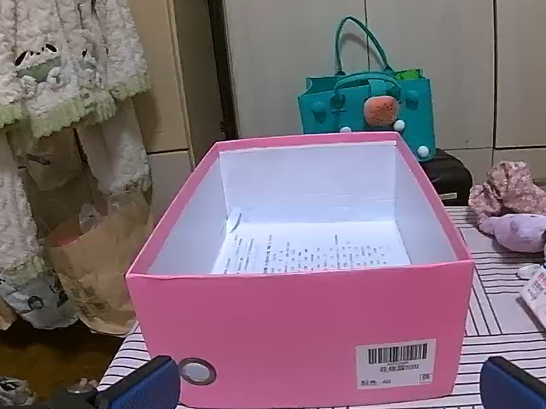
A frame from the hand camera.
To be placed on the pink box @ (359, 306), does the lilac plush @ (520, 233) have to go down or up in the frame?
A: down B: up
A
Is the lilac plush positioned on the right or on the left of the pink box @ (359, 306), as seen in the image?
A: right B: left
A
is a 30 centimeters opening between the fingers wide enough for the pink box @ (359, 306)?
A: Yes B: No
A
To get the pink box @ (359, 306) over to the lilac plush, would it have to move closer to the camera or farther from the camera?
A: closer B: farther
B
